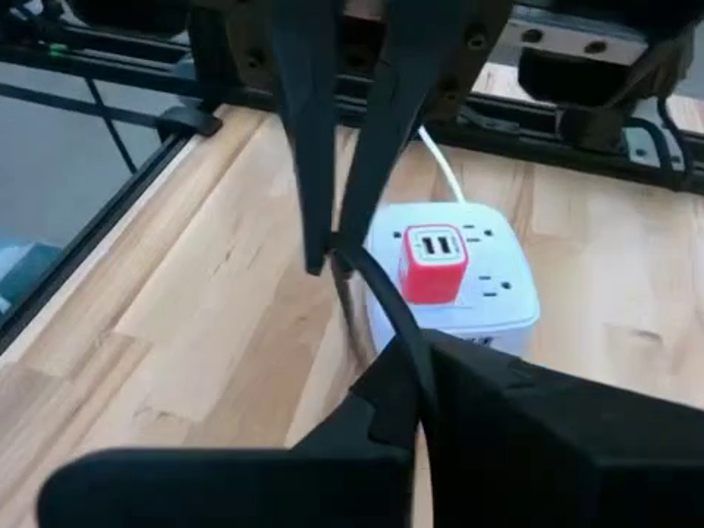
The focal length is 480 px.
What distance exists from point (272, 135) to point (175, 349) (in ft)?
0.770

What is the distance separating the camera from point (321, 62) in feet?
0.393

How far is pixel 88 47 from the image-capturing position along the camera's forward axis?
524 mm

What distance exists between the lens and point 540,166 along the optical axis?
438 mm

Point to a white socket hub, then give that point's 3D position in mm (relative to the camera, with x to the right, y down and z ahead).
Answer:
(493, 299), at (85, 21, 281)

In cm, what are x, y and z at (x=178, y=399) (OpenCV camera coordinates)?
(-10.0, 7.8, 27.6)

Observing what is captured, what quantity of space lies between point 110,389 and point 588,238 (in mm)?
359

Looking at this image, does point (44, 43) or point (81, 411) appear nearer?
point (81, 411)

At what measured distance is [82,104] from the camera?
175.8 cm

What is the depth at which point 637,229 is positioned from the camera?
387mm

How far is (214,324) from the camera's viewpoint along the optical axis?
311mm

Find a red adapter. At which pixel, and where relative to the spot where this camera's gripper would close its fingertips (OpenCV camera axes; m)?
[433,264], offset (0.030, -0.019, 0.143)

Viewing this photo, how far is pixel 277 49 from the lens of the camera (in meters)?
0.121

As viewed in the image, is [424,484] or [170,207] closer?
[424,484]

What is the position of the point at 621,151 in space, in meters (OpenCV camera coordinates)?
(0.242, -0.101, 0.419)

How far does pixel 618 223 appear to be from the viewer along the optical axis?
39.1 cm

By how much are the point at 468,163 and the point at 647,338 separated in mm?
209

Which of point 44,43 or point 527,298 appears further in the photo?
point 44,43

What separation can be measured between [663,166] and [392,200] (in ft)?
0.801
